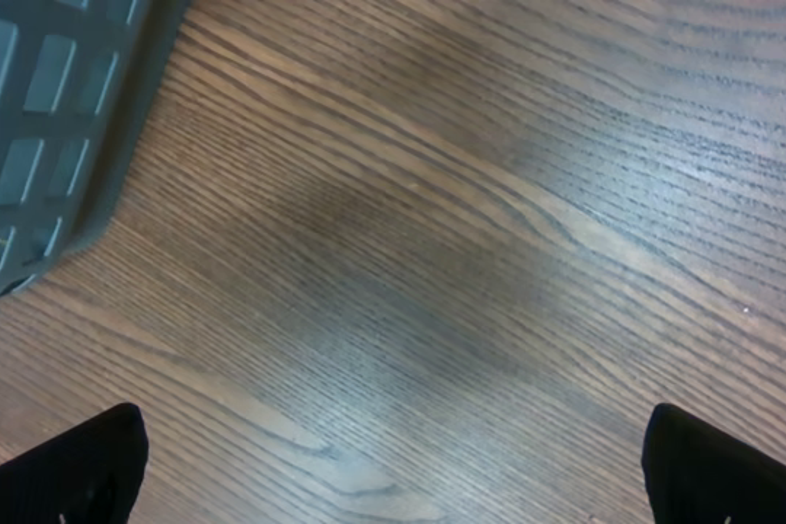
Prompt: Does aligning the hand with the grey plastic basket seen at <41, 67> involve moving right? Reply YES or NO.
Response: NO

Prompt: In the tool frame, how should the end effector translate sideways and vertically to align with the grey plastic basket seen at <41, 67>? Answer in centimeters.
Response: left 11.9 cm / up 6.2 cm

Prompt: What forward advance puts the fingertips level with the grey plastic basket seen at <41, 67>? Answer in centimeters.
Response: around 10.3 cm

